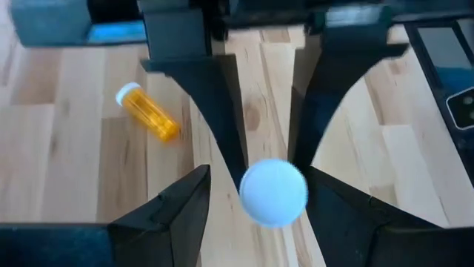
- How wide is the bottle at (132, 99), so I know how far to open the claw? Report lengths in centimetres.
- 2.3 centimetres.
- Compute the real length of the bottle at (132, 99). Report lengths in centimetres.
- 6.5 centimetres.
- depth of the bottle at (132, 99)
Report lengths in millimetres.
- 226 millimetres.
